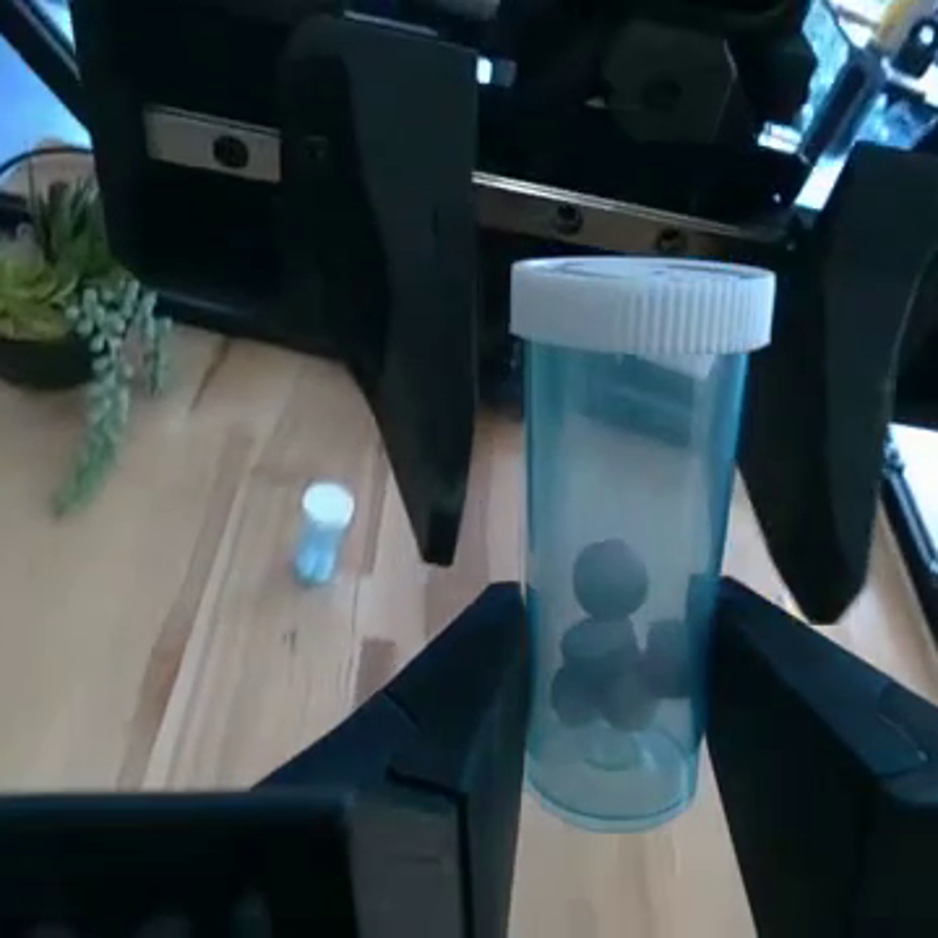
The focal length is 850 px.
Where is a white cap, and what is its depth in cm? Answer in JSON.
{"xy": [592, 303], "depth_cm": 8.0}
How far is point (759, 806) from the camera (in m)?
0.083
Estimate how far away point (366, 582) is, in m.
0.491
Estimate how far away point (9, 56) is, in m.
0.516
